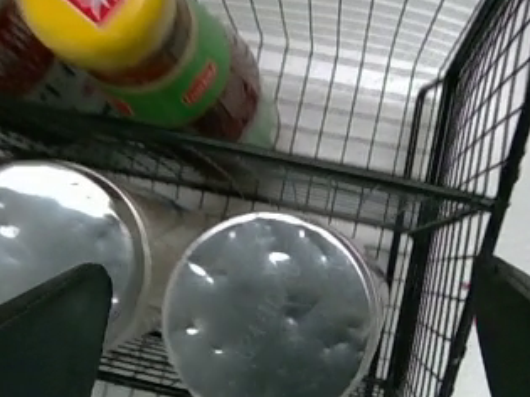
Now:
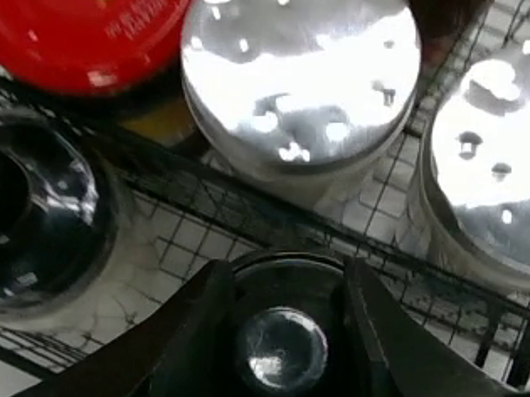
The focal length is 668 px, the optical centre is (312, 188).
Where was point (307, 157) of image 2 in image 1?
hidden
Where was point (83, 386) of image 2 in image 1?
on the gripper
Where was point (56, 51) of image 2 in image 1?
out of view
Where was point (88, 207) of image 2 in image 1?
out of view
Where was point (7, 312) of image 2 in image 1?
out of view
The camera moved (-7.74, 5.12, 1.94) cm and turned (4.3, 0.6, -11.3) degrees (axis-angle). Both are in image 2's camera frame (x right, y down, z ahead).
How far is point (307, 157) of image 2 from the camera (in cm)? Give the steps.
Same point in image 1: hidden, so can't triangulate
Depth ≈ 15.1 cm
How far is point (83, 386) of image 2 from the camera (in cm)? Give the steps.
Same point in image 1: it moves with the camera, so can't triangulate
Depth ≈ 8.0 cm
